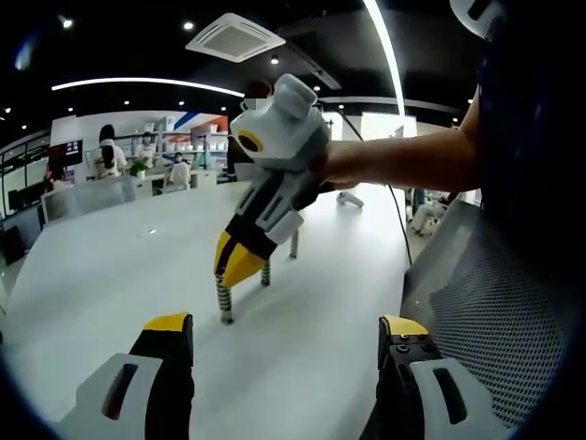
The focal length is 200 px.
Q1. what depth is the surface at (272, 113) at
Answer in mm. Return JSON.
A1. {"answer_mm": 146}

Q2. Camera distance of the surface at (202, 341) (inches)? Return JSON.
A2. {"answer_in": 6.8}

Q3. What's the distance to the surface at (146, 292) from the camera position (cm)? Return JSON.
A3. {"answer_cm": 22.8}

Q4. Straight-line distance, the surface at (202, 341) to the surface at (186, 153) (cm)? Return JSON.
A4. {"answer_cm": 459.2}

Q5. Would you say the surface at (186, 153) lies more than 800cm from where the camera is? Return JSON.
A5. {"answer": false}

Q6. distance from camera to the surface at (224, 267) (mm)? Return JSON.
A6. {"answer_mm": 195}

